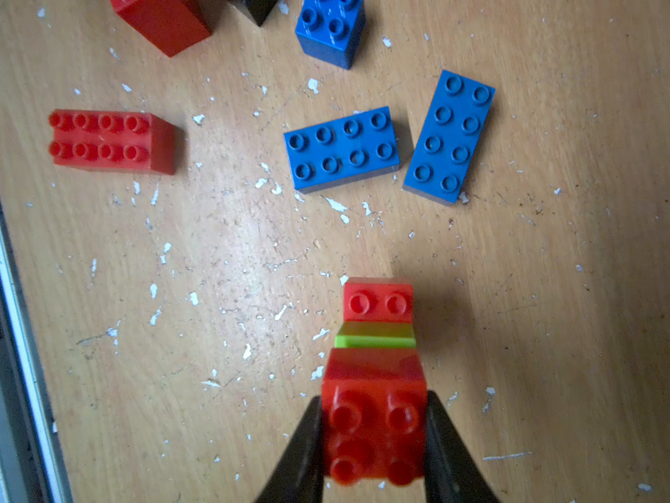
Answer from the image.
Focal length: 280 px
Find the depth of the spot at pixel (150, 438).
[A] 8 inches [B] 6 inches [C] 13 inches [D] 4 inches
[A]

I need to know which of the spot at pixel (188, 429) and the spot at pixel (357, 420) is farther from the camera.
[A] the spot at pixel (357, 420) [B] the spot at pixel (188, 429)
[B]

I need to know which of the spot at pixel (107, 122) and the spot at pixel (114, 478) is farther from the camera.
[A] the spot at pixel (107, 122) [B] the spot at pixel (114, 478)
[B]

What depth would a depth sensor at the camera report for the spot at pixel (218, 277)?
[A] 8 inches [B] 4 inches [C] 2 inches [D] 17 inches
[A]

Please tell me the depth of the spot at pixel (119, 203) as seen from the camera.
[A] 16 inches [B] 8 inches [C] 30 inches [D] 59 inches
[B]

